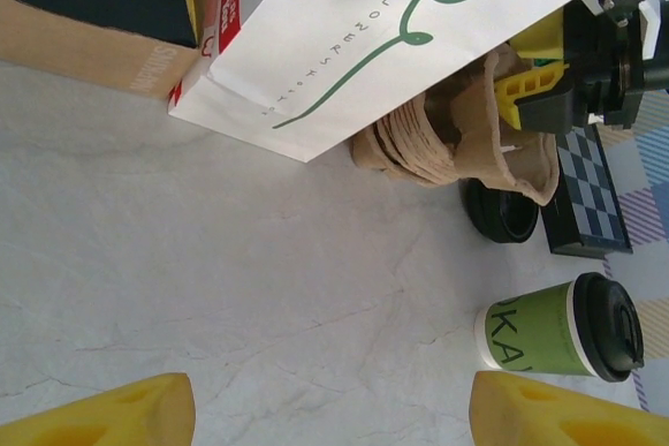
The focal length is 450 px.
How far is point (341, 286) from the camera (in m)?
0.345
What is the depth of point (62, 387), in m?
0.215
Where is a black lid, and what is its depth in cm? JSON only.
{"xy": [608, 326], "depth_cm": 34.6}
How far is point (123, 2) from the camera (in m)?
0.237
